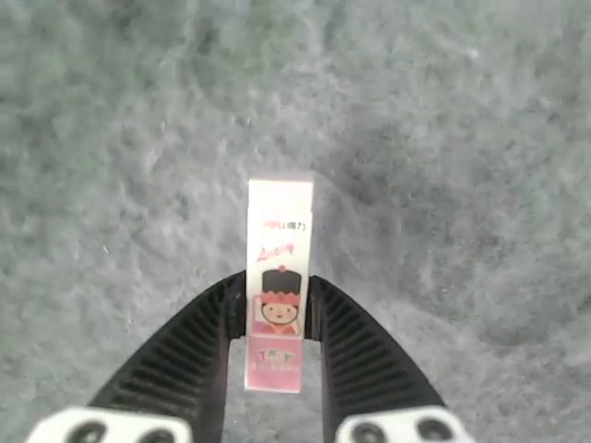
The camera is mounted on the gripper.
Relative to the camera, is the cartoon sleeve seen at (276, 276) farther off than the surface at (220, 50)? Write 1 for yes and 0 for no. 0
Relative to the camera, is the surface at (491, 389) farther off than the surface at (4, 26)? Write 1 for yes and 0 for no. 1
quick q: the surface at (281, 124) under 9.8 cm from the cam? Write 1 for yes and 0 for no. 0
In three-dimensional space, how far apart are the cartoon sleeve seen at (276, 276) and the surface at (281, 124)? Around 6.4 cm
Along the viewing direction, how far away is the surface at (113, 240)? Around 16.9 cm
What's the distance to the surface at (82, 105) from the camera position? Around 15.3 cm
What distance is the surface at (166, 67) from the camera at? Around 15.0 cm
